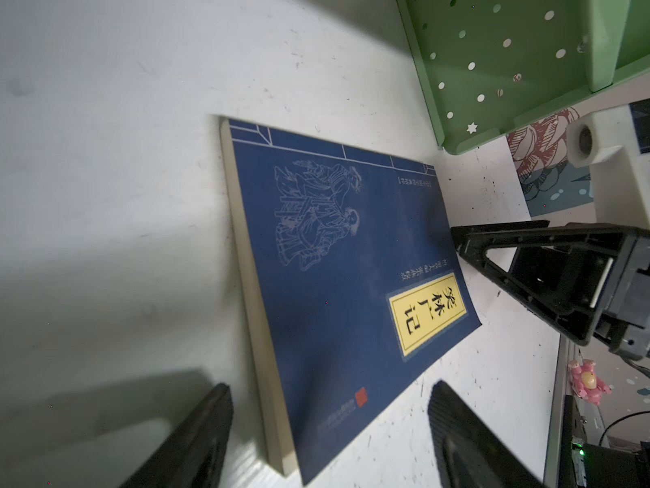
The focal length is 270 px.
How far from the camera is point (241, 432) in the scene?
100 mm

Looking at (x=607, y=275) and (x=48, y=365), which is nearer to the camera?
(x=48, y=365)

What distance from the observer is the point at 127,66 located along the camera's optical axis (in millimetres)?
95

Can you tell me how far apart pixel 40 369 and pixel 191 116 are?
0.09 metres

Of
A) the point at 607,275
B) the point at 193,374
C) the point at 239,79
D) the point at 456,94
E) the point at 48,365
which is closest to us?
the point at 48,365

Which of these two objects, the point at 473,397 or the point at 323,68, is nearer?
the point at 323,68

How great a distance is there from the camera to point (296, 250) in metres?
0.12

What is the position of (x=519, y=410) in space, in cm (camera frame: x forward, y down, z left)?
(28.9, 16.4, -20.5)

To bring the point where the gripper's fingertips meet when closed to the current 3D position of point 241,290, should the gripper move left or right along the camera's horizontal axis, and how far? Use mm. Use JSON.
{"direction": "left", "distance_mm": 35}

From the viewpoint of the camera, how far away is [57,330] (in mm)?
74

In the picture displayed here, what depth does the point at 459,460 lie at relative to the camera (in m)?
0.08

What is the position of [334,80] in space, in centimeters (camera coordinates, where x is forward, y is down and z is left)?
(17.5, -9.9, -0.6)

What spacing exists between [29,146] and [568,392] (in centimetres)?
64.5

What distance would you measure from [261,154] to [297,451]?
106 millimetres

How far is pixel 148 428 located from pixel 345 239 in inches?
3.99

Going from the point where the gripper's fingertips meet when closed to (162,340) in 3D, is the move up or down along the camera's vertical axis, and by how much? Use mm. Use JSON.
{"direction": "up", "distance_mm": 20}

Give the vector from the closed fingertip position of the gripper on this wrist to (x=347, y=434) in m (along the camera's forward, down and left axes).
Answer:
(0.017, 0.024, -0.008)

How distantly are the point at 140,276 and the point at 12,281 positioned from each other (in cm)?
2.7

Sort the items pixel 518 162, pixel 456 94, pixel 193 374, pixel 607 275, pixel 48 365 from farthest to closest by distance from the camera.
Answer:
pixel 518 162, pixel 456 94, pixel 607 275, pixel 193 374, pixel 48 365

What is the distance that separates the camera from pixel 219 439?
0.09 metres

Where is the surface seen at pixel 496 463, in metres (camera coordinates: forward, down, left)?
(0.062, 0.047, -0.039)

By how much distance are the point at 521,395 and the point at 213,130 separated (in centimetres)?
37.8

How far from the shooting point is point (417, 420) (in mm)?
171

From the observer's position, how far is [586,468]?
0.34m

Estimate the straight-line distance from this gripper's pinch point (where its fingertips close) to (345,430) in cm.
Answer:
2.9

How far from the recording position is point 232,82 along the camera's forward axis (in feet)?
0.41
